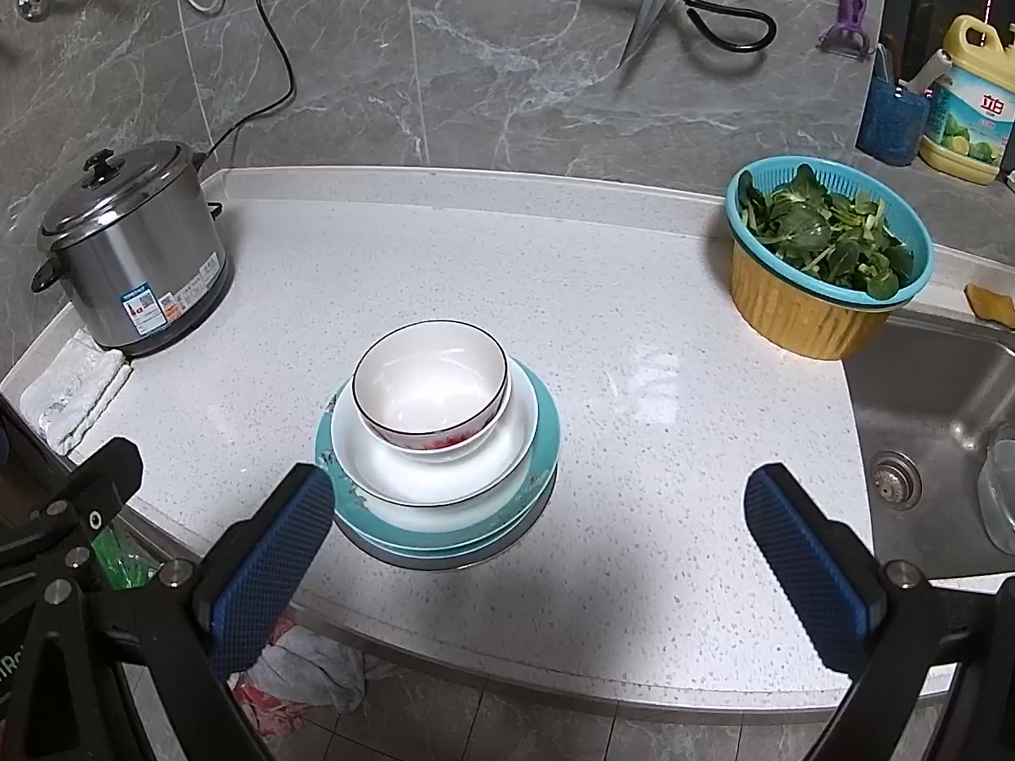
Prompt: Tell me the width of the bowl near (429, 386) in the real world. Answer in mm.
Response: 123

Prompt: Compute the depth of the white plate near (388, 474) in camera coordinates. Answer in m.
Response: 0.38

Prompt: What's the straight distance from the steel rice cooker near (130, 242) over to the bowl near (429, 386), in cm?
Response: 43

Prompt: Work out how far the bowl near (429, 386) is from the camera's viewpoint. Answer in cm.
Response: 41

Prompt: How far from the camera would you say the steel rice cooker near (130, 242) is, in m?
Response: 0.45

